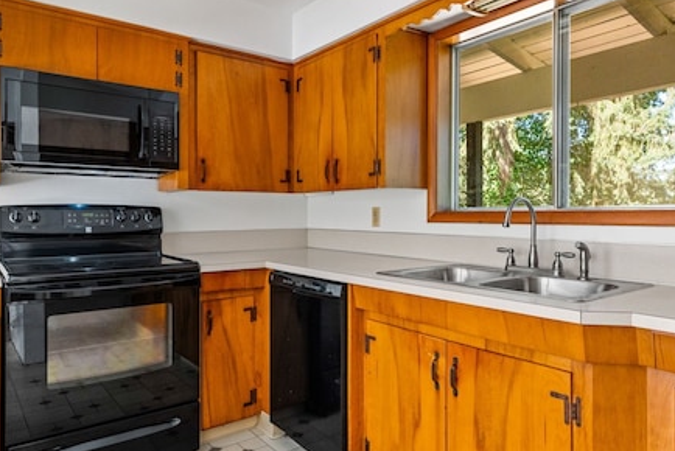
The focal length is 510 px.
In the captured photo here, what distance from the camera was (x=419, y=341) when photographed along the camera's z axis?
72.4 inches

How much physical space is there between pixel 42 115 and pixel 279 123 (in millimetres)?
1284

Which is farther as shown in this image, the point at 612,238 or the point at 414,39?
the point at 414,39

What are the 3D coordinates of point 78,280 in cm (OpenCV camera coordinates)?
(-106, 23, 211)

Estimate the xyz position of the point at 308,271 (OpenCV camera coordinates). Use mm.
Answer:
(-129, 205, 2302)

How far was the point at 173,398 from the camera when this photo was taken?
2376mm

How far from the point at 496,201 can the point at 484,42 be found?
790 mm

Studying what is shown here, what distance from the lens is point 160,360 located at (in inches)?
92.4

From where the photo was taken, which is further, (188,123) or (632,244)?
(188,123)

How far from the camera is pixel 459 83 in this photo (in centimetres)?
264

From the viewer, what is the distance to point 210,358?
2.56 m

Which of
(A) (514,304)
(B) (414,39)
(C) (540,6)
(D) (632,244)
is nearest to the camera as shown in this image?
(A) (514,304)

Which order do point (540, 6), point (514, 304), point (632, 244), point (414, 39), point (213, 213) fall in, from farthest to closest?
point (213, 213)
point (414, 39)
point (540, 6)
point (632, 244)
point (514, 304)

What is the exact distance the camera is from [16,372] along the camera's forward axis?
200 cm

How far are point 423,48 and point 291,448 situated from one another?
2.13 metres

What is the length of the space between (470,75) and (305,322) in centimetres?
149

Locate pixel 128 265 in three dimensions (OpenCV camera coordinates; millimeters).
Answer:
(-970, 182, 2373)

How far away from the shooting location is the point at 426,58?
2643 mm

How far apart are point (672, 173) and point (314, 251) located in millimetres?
1961

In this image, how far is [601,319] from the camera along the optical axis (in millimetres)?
1310

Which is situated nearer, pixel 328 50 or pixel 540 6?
pixel 540 6

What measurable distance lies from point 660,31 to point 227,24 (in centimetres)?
212

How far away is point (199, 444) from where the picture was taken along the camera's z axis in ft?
8.16
